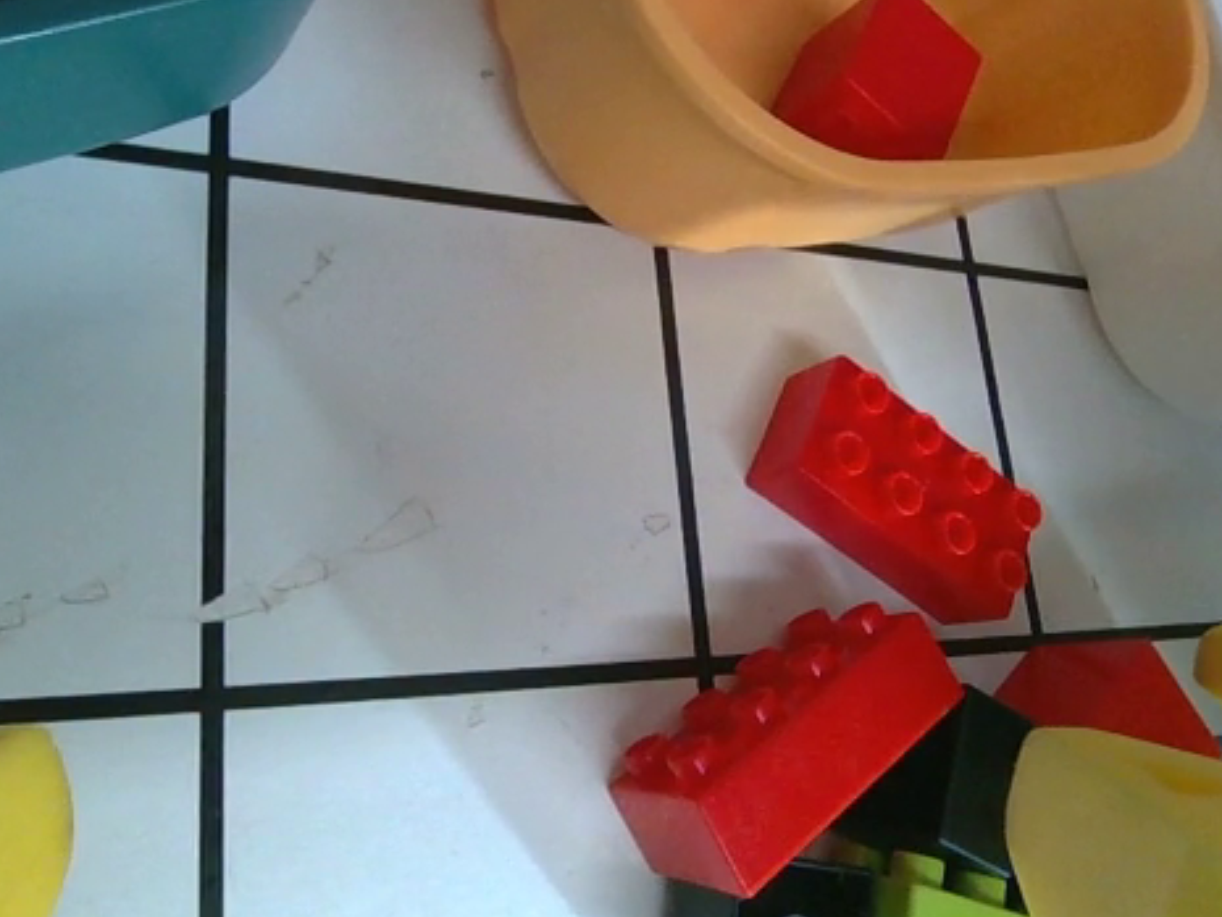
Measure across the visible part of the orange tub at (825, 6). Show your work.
True span: about 16.4 cm
Edges: (495, 6), (1202, 6)
Apparent span = 1202 - 495 = 707 px
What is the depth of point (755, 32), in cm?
26.7
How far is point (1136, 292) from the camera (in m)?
0.282
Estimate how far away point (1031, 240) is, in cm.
29.6
